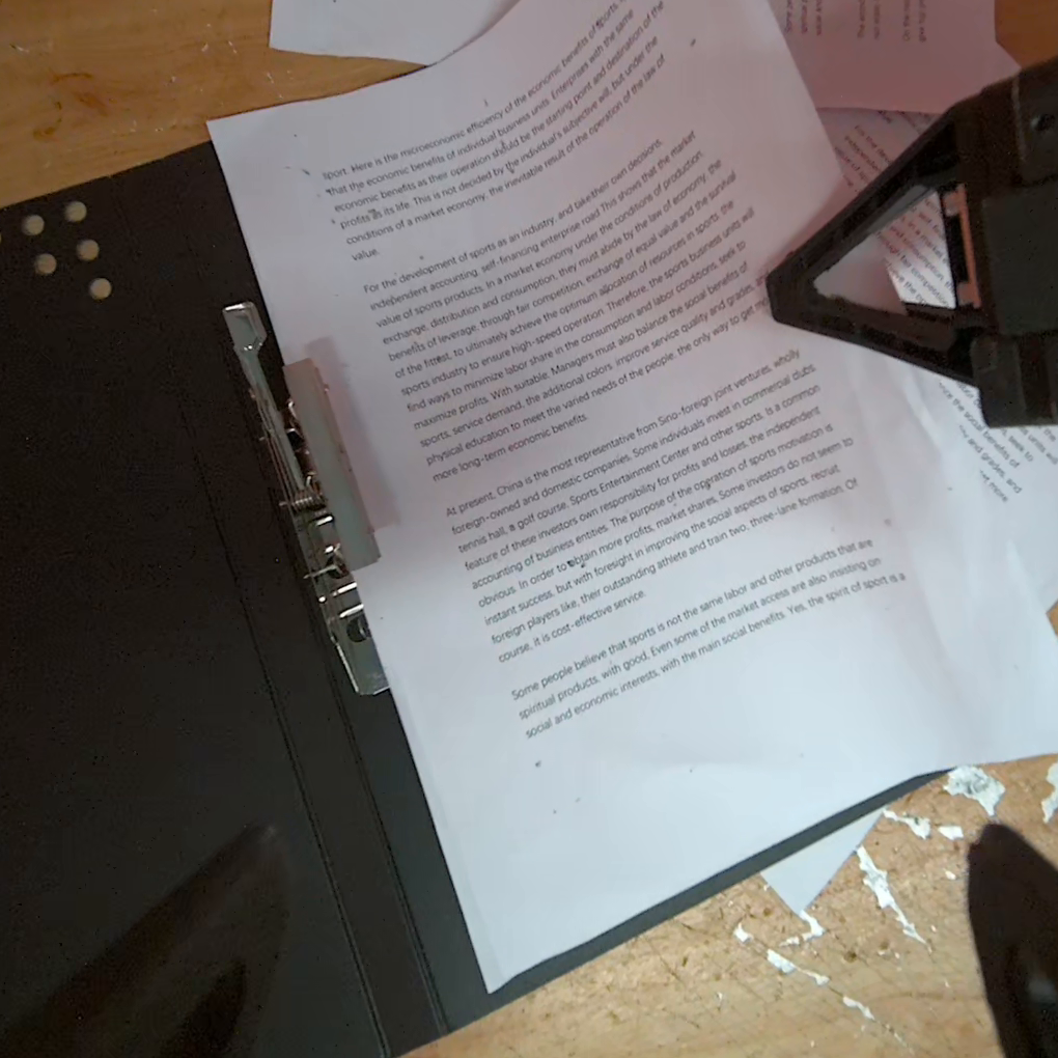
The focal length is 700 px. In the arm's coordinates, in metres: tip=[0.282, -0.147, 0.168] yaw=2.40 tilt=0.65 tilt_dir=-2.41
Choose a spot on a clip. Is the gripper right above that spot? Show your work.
Clip: at (312, 480)
Spot straight below the gripper: (578, 704)
Offset right in the image ~ -0.096 m
Offset up in the image ~ 0.074 m
Image right, in the arm's axes = (cos(yaw), sin(yaw)) = (cos(2.40), sin(2.40)) = (-0.737, 0.675)
Image up, in the arm's axes = (-sin(yaw), cos(yaw)) = (-0.675, -0.737)
Move = offset right * image right + offset up * image up = -0.096 * (-0.737, 0.675) + 0.074 * (-0.675, -0.737) = (0.021, -0.119) m
New position = tip + move = (0.282, -0.147) + (0.021, -0.119) = (0.303, -0.266) m
Distance to move = sqrt(0.021**2 + (-0.119)**2) = 0.121 m
Lined up (within 0.02 m)? 0.121 >= 0.02, so no
